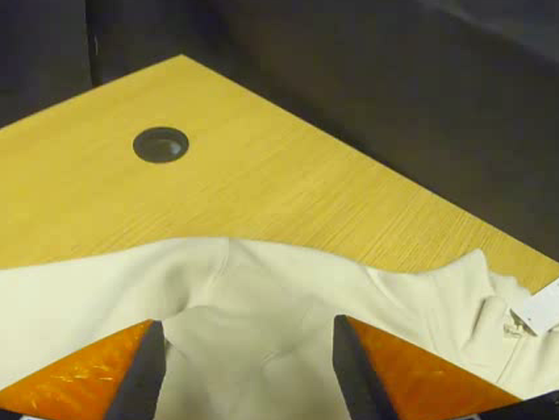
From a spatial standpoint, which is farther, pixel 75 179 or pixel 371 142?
pixel 371 142

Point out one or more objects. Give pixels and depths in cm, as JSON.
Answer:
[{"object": "table", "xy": [40, 194], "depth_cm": 34.2}, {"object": "white tag", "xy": [551, 303], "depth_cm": 31.1}, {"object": "garment", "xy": [0, 325], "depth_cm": 23.4}]

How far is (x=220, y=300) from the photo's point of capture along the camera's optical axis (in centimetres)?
28.3

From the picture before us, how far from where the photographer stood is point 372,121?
1.334 feet

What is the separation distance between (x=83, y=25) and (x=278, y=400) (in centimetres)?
67.5

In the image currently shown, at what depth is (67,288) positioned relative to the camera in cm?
26.6

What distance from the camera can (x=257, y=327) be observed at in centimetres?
27.5

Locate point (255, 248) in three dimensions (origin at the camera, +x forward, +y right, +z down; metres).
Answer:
(0.325, -0.018, 0.034)

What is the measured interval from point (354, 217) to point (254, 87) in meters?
0.231

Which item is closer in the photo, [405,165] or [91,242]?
[91,242]

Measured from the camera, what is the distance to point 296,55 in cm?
41.3

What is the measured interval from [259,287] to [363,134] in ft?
0.723

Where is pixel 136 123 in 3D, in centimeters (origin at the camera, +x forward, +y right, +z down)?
(43.3, -15.7, -10.4)

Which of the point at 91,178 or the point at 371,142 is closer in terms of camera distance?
the point at 91,178

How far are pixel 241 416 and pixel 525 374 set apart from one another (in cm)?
20.7

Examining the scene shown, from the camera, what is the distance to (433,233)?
36.9cm

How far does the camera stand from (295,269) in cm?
31.6

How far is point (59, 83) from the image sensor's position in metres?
0.653
